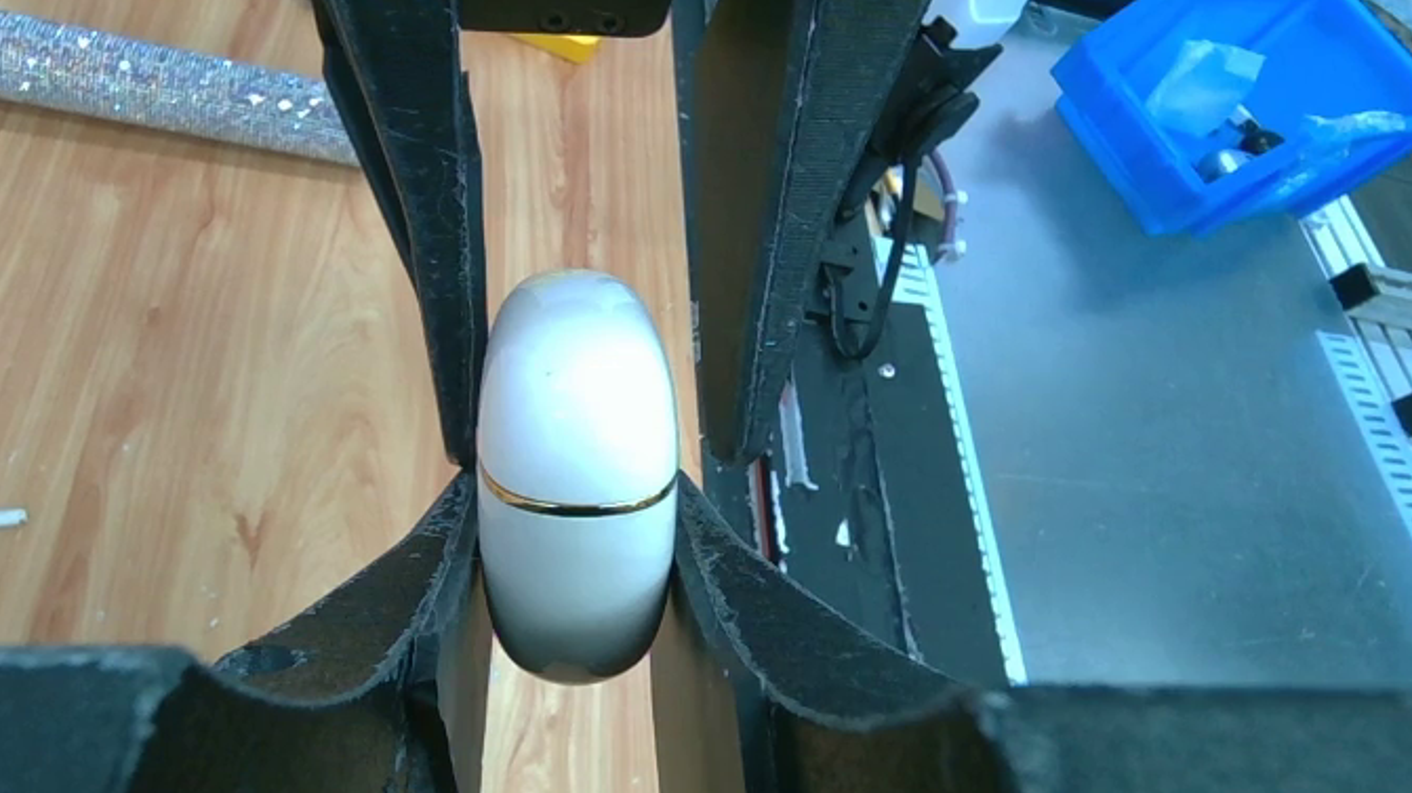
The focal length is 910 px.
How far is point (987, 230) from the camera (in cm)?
60.5
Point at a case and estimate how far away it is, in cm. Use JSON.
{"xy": [577, 472], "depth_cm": 9.8}
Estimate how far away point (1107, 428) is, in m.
0.550
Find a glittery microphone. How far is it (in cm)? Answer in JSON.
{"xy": [97, 64], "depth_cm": 41.1}
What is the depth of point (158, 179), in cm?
43.6
